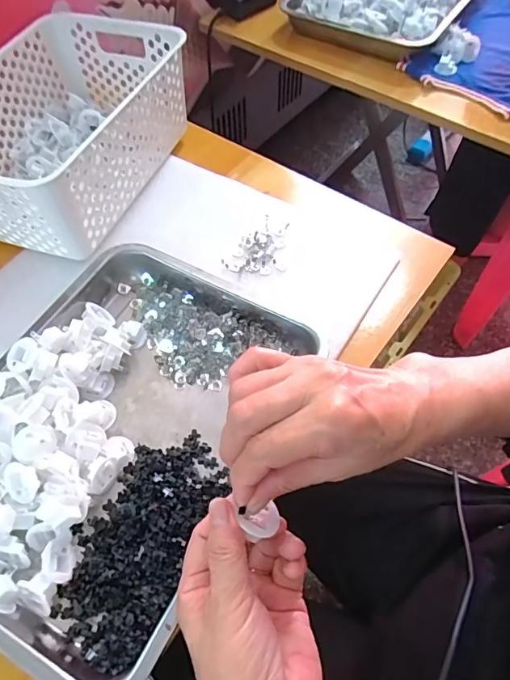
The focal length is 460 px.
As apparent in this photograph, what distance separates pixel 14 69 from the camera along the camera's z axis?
61.8 centimetres

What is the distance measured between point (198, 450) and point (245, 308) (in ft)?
0.51

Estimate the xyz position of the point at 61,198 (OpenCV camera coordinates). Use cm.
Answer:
(-19.2, -13.6, 47.5)

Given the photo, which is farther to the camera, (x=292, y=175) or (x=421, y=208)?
(x=421, y=208)

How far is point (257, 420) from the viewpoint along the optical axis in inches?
9.45

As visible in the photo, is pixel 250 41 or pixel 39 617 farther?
pixel 250 41

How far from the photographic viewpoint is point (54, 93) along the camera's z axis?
2.206ft

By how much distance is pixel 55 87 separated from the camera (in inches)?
26.44

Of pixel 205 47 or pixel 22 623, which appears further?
pixel 205 47

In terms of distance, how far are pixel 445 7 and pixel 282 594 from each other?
83.3 centimetres

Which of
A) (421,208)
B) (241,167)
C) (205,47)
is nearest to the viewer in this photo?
(241,167)

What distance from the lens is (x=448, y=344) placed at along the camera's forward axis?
41.30 inches

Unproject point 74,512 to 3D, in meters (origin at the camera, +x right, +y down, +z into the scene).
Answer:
(-0.145, 0.141, 0.356)

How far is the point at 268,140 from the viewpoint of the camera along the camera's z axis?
51.42 inches

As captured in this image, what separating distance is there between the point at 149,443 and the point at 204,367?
94 millimetres

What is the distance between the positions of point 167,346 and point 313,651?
31.1cm

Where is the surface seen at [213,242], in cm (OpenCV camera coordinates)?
(-4.8, -11.1, 55.7)

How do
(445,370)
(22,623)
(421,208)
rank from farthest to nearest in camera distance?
(421,208) > (22,623) > (445,370)

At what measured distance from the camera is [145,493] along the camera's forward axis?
0.38 m

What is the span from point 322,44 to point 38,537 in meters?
0.79

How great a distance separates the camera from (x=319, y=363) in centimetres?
26.7

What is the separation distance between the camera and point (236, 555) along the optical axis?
0.792ft

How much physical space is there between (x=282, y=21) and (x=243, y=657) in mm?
865
